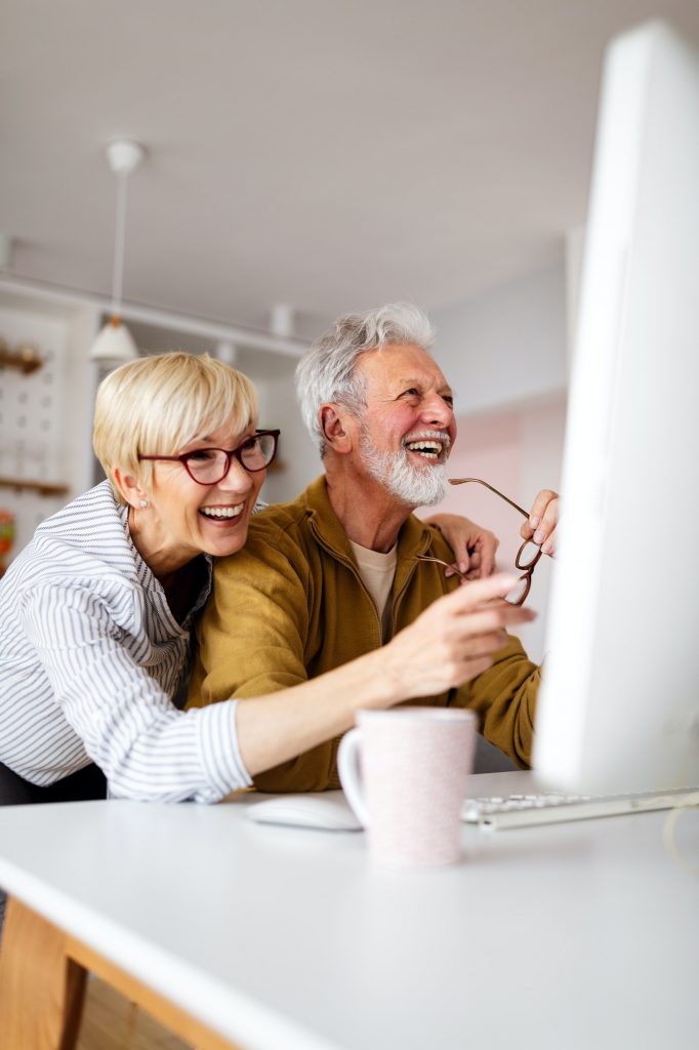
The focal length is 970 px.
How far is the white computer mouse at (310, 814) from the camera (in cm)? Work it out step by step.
Endpoints: (246, 812), (355, 815)
Actual size ~ 8.8 cm
Size in the image = sqrt((355 - 246)**2 + (815 - 812)**2) = 109 px
Distance from the camera = focal length * actual size / size in the image = 970 * 8.8 / 109 = 78.3 cm
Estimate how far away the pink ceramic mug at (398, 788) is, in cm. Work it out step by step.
Endpoints: (406, 708), (406, 867)
Actual size ~ 10.9 cm
Size in the image = 867 - 708 = 159 px
Distance from the camera = focal length * actual size / size in the image = 970 * 10.9 / 159 = 66.5 cm
